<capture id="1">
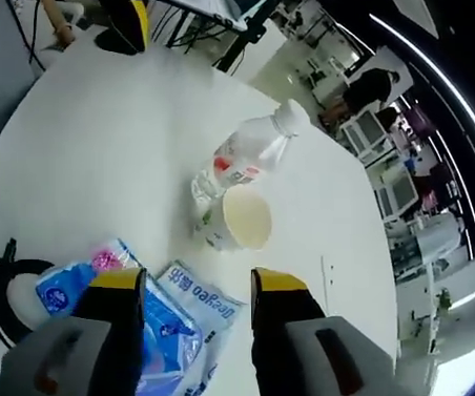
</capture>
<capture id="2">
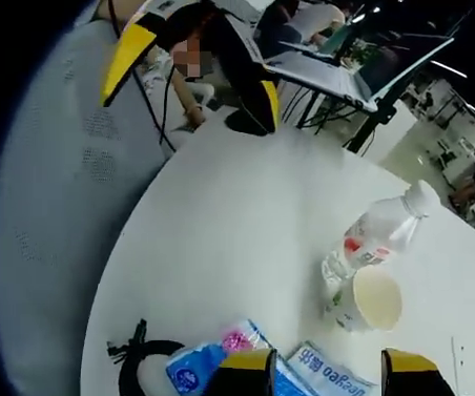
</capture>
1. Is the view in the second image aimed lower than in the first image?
no
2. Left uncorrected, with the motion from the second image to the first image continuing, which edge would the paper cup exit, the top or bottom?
top
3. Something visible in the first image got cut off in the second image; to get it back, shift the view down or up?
down
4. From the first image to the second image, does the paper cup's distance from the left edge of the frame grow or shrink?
grow
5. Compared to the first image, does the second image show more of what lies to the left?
yes
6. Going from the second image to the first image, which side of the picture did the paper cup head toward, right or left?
left
